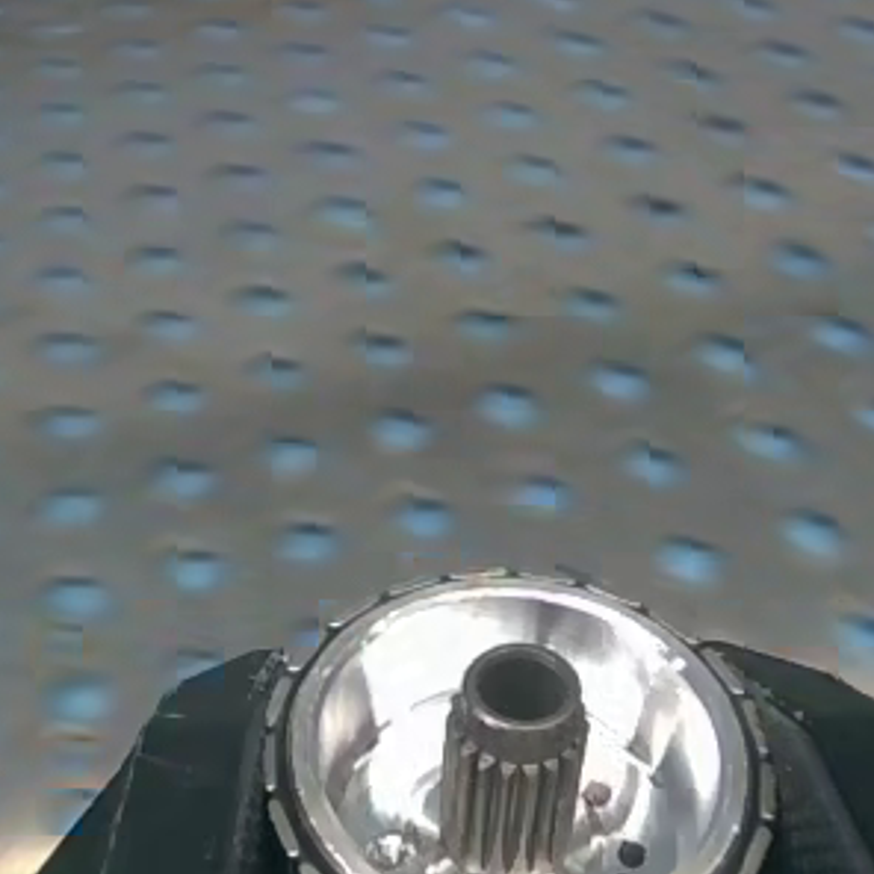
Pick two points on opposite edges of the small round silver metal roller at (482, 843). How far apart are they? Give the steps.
True size: about 3.2 cm
Endpoints: (294, 868), (772, 806)
Size in pixels = sqrt((772 - 294)^2 + (868 - 806)^2) = 482 px
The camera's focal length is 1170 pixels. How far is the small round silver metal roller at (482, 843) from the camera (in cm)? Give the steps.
Distance = focal length * true size / size in pixels = 1170 * 3.2 / 482 = 7.8 cm
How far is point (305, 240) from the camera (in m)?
0.199
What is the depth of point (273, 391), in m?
0.181
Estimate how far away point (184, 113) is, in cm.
22.4
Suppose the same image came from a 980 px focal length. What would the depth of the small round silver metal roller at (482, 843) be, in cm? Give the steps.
Distance = focal length * true size / size in pixels = 980 * 3.2 / 482 = 6.5 cm
